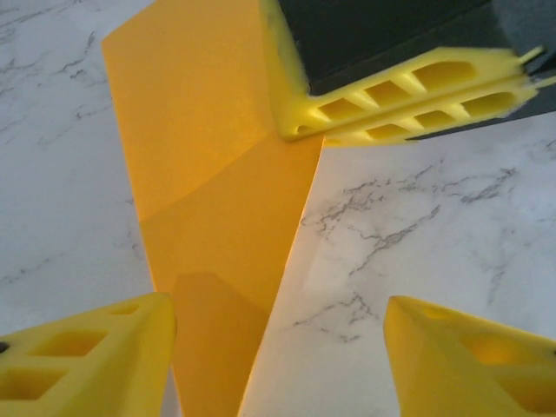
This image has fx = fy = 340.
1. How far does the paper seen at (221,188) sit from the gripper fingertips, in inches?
The paper seen at (221,188) is 1.8 in away.
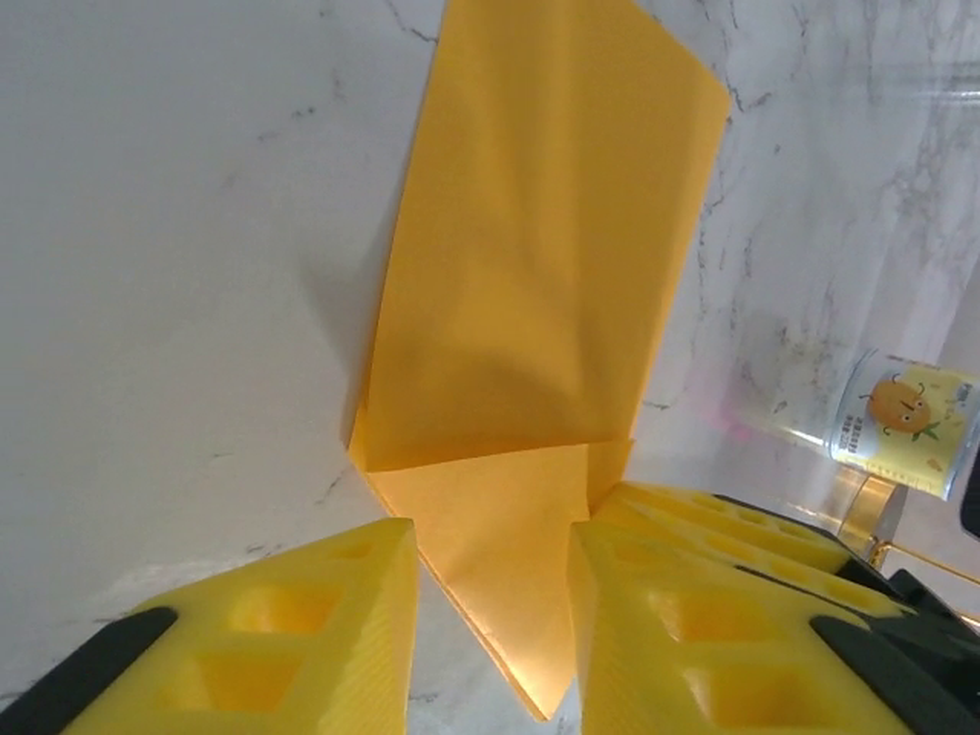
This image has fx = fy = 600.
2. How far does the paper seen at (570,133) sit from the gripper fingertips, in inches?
The paper seen at (570,133) is 3.4 in away.
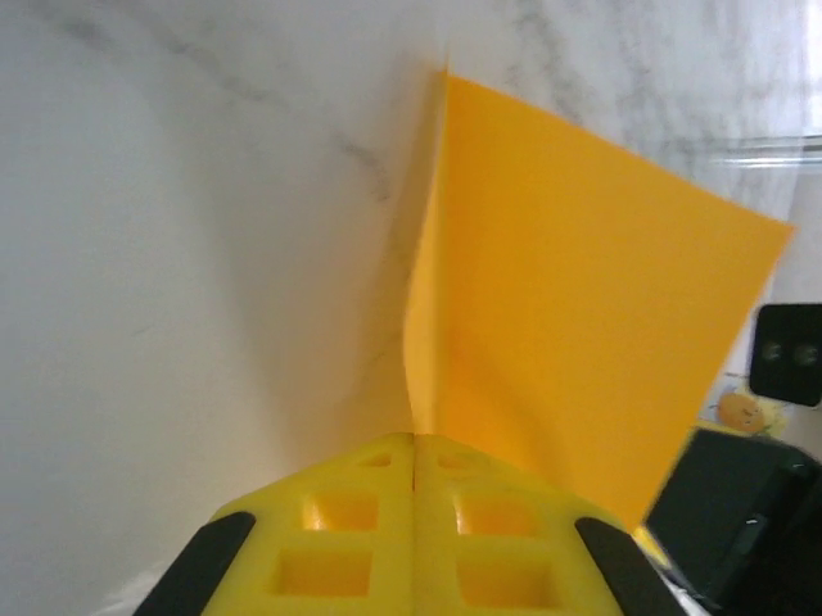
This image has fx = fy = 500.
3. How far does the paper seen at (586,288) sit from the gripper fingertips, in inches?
The paper seen at (586,288) is 1.9 in away.
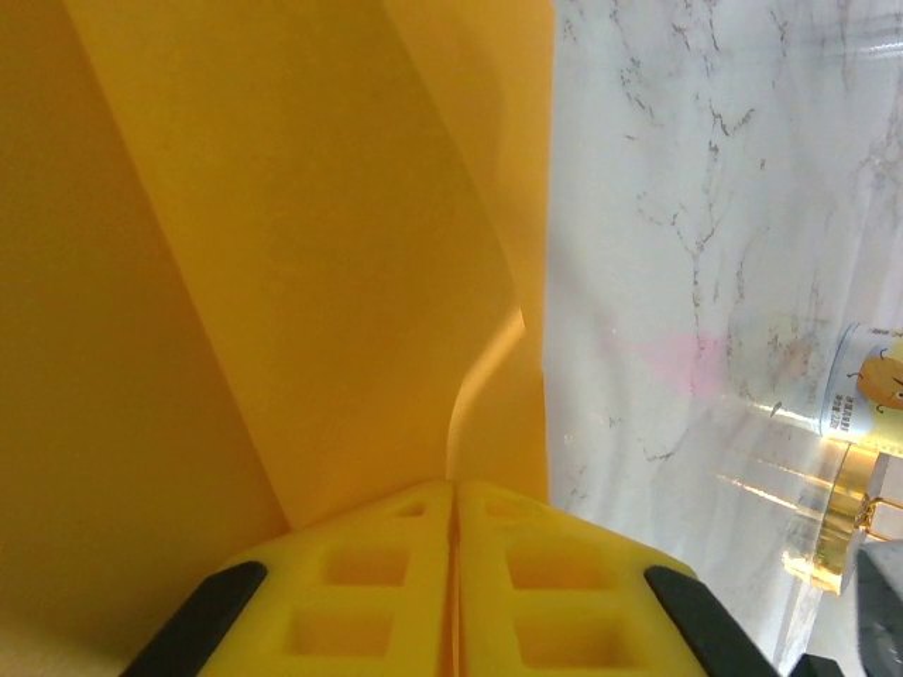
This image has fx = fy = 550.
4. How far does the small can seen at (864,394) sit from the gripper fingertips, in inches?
The small can seen at (864,394) is 12.6 in away.
